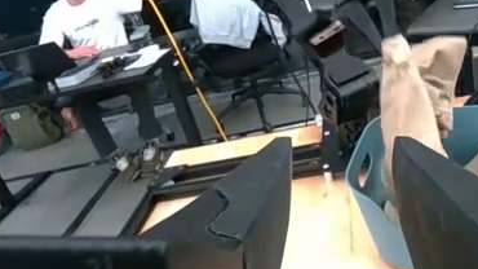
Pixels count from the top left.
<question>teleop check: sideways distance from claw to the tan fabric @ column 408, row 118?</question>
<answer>right 8.7 cm</answer>
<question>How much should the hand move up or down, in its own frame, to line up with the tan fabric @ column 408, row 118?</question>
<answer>down 10.4 cm</answer>
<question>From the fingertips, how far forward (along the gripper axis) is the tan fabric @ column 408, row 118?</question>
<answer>25.6 cm</answer>
